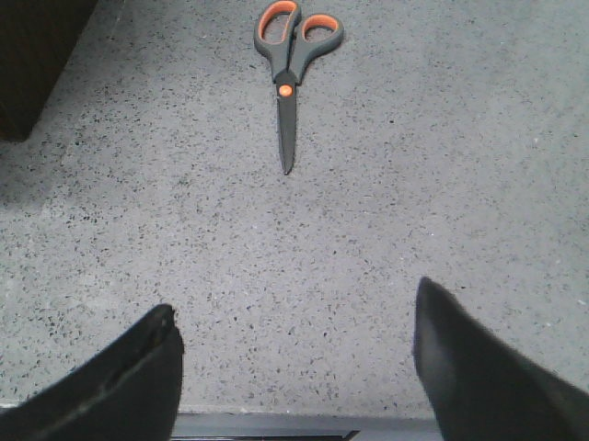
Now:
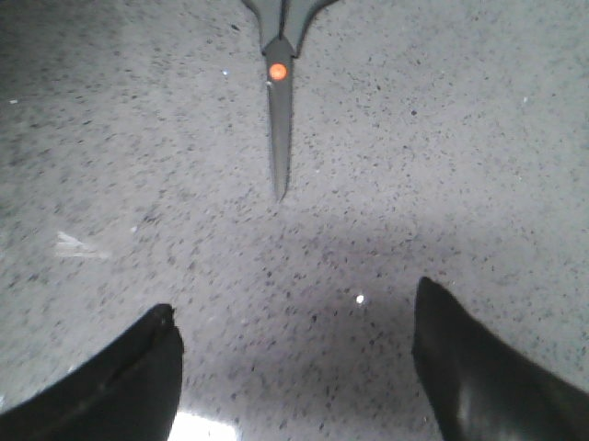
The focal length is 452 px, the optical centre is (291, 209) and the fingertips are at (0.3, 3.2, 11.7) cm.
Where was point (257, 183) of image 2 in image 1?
[268, 162]
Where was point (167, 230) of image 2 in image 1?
[196, 190]
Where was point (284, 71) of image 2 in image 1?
[290, 90]
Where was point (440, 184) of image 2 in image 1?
[416, 167]
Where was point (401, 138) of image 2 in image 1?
[383, 137]
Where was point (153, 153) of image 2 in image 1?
[187, 141]
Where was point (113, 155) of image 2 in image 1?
[156, 141]
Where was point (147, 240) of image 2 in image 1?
[180, 196]
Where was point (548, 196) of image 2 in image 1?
[504, 178]
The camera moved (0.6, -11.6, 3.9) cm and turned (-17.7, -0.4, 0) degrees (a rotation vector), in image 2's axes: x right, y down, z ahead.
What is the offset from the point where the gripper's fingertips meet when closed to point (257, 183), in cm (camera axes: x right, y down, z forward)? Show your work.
Same point in image 1: (268, 162)
Lens distortion: small
Without the rotation = (268, 162) rotated by (17.7, 0.4, 0) degrees = (269, 11)
Disparity in y = 11 − 183 = -172 px
Pixels from centre = 11 − 209 = -198 px
Depth = (focal length × move down − pixels from centre × move ahead) / disparity = (452 × (-11.6) − (-198) × 3.9) / (-172) = (-5243.2 − (-772.2)) / (-172) = -4471 / (-172) = 26.0 cm
Right of the camera = (x − centre x) × depth / focal length = (257 − 291) × 26.0 / 452 = -2.0 cm
Down from the camera = (y − centre y) × depth / focal length = (183 − 209) × 26.0 / 452 = -1.5 cm
From the fingertips = (right, down, depth) − fingertips = (-2.0, -1.5, 26.0) − (0.3, 3.2, 11.7) = (-2.3, -4.7, 14.3) cm
Would the fingertips close on that exact spot? no
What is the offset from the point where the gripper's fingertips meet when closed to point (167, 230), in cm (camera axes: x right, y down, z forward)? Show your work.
Same point in image 1: (196, 190)
Lens distortion: small
Without the rotation = (196, 190) rotated by (17.7, 0.4, 0) degrees = (193, 44)
Disparity in y = 44 − 230 = -186 px
Pixels from centre = 44 − 209 = -165 px
Depth = (focal length × move down − pixels from centre × move ahead) / disparity = (452 × (-11.6) − (-165) × 3.9) / (-186) = (-5243.2 − (-643.5)) / (-186) = -4599.7 / (-186) = 24.7 cm
Right of the camera = (x − centre x) × depth / focal length = (167 − 291) × 24.7 / 452 = -6.8 cm
Down from the camera = (y − centre y) × depth / focal length = (230 − 209) × 24.7 / 452 = 1.1 cm
From the fingertips = (right, down, depth) − fingertips = (-6.8, 1.1, 24.7) − (0.3, 3.2, 11.7) = (-7.1, -2.1, 13.0) cm
Would the fingertips close on that exact spot? no
